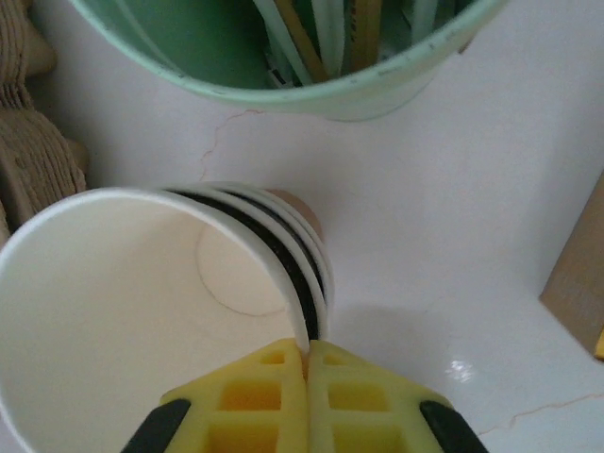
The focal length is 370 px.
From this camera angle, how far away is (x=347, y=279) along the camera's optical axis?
0.783 ft

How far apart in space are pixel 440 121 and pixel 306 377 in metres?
0.175

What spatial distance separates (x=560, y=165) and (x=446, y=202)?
6.0cm

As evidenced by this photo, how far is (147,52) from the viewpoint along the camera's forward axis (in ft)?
0.261

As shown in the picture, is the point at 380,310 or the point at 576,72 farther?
the point at 380,310

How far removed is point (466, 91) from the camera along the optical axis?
7.79 inches

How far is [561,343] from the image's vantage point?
21.9 centimetres

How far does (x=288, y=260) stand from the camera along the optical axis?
104 millimetres

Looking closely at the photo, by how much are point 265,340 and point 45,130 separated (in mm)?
167

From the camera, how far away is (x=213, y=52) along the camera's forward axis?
0.437 ft

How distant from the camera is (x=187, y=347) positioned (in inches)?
6.05

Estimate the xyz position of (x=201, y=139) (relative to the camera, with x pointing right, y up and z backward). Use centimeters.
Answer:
(-6.3, 5.6, -23.7)

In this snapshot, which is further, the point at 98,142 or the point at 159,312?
the point at 98,142

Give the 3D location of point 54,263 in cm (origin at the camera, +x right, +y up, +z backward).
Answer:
(-7.0, -1.1, -10.4)

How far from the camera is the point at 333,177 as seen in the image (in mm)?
225

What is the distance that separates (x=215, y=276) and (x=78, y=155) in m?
0.135

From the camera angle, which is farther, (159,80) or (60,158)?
(159,80)

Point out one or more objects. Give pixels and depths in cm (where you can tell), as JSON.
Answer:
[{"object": "mint-green holder", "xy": [377, 90]}, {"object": "topmost cup", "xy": [123, 311], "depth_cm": 13.5}]
